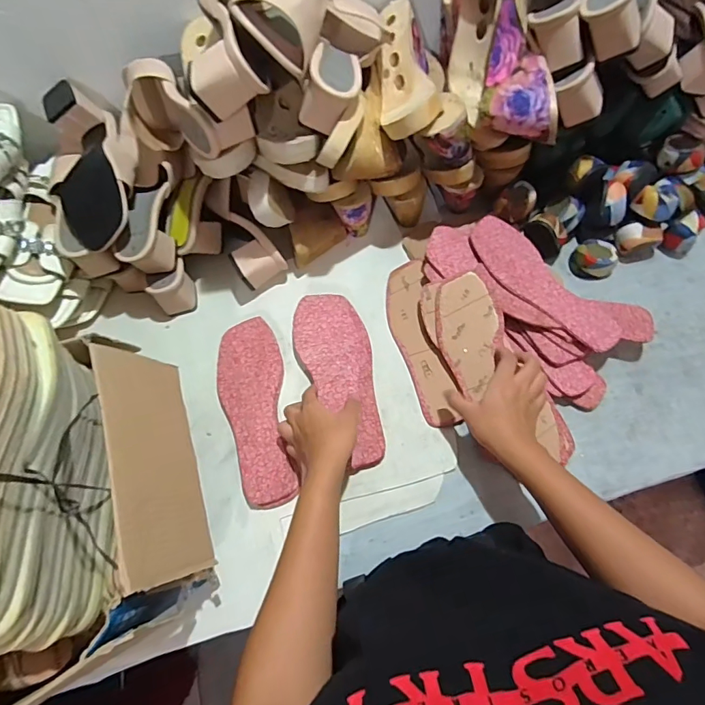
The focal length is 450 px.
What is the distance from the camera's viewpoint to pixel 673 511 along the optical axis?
3.647 ft

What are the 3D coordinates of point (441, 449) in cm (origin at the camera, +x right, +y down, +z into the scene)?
(11.4, 12.2, 56.4)

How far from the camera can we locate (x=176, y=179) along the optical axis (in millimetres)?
616

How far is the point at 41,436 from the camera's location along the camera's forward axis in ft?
1.207

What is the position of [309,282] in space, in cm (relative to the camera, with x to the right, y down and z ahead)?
(-6.1, -10.6, 67.8)

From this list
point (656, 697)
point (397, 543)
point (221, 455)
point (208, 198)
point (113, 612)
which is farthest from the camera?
point (208, 198)

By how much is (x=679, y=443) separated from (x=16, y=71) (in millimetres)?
972

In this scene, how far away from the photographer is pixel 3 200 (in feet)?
1.896

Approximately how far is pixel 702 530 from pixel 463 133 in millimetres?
1241

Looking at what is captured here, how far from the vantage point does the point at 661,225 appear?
2.088 ft

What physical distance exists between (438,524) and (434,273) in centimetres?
32.2

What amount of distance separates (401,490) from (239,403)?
235 mm

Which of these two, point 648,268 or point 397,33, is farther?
point 648,268

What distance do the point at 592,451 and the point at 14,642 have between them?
0.589m

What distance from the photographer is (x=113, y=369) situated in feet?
1.519

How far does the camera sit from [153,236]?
0.581 m

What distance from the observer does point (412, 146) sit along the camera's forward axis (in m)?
0.647

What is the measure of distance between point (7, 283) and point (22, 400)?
326 mm

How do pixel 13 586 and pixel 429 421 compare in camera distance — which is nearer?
pixel 13 586

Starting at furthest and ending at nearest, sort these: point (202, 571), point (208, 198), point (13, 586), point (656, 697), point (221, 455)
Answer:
point (208, 198) > point (221, 455) > point (202, 571) > point (13, 586) > point (656, 697)

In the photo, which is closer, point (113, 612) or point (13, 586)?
point (13, 586)

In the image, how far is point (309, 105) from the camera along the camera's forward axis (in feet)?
1.607

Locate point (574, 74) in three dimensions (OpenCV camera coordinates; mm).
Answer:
(264, -329, 506)
